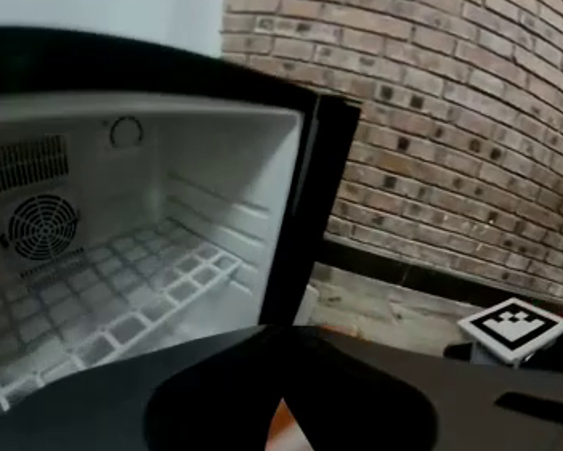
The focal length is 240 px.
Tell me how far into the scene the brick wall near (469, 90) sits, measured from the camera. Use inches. 19.1
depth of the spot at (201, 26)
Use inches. 19.7
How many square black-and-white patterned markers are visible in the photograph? One
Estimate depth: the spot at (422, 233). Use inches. 26.7
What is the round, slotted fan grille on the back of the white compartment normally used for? It normally allows air to circulate while covering the fan.
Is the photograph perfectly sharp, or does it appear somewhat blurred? Somewhat blurred
